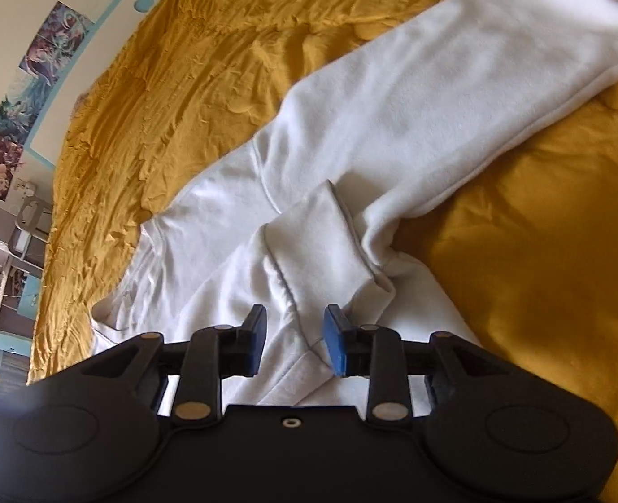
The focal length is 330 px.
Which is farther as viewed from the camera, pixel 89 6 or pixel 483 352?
pixel 89 6

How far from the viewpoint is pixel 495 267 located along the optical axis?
121 millimetres

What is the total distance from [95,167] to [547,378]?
56.73 inches

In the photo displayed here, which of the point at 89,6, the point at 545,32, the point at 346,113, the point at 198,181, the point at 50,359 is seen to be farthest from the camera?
the point at 89,6

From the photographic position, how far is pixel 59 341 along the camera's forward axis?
56.7cm

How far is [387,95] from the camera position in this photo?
0.198 metres

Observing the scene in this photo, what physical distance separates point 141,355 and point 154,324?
0.265 metres

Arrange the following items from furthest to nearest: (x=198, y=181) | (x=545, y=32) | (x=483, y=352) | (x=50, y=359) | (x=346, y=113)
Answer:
(x=50, y=359), (x=198, y=181), (x=346, y=113), (x=545, y=32), (x=483, y=352)

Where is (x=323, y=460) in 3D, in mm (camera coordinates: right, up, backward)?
(3, -34, -47)

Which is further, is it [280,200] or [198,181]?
[198,181]

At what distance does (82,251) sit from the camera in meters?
0.706

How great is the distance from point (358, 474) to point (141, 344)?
6.6 centimetres

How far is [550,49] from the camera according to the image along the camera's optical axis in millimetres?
126

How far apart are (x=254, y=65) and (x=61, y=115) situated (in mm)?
1576

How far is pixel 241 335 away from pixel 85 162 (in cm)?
140.0

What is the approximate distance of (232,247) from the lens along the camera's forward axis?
0.851 ft

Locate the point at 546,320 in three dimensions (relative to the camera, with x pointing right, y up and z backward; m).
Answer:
(0.088, -0.026, -0.098)

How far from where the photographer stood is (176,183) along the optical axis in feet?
1.292

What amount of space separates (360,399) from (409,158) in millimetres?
122

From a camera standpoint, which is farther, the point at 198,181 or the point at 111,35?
the point at 111,35

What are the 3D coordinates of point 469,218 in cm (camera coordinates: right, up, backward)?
(7.1, 1.4, -13.6)

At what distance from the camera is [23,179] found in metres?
1.387

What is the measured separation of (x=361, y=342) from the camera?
0.099 meters
